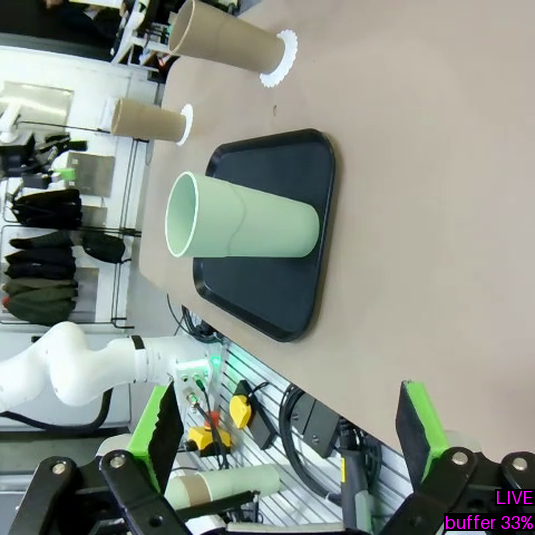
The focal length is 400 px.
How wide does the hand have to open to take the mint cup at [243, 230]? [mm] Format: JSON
{"answer_mm": 74}

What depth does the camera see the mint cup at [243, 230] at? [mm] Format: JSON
{"answer_mm": 400}

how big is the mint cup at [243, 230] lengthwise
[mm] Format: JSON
{"answer_mm": 171}

